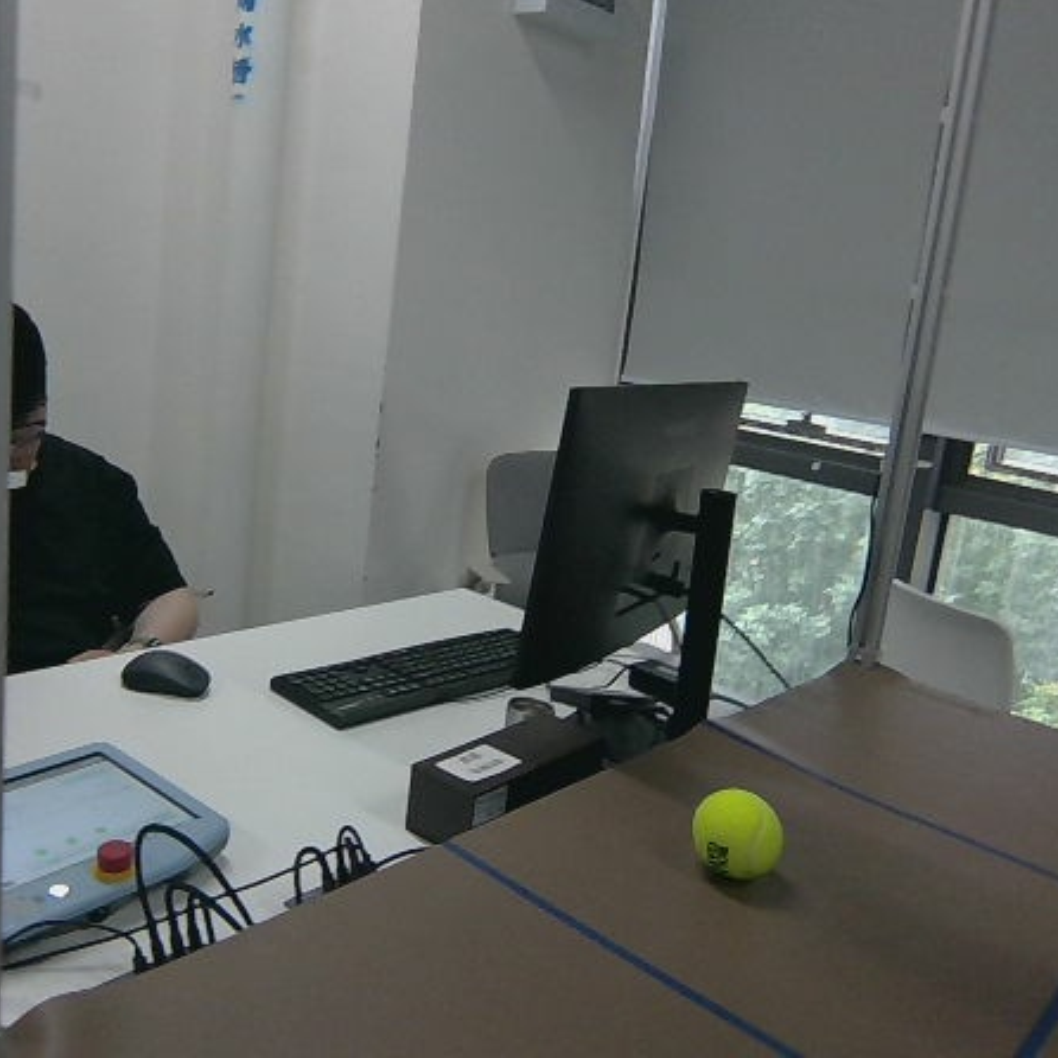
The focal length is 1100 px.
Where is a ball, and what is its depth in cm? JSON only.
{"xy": [738, 833], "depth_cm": 84.9}
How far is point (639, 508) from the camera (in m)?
1.229
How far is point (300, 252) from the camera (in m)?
2.542
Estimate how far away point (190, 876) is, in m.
0.951
